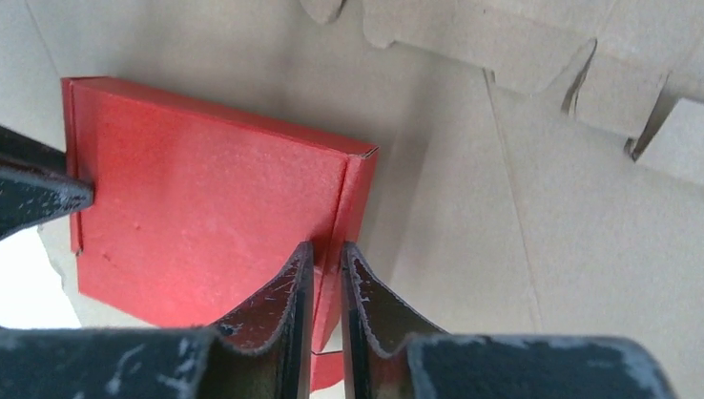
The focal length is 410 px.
Do you think the point at (51, 316) or the point at (162, 13) is closer to the camera?

The point at (162, 13).

depth from camera for the box located at (212, 203)

Around 6.3 inches.

need distance the box located at (212, 203) to the point at (300, 105)

Around 2.0 inches.

Of the two, the point at (332, 191) and the point at (487, 268), which one is farther back?

The point at (487, 268).

Camera-to-point at (300, 105) range?

Around 6.4 inches.

I want to know how far the point at (613, 320) is from the camera.

Around 6.2 inches.

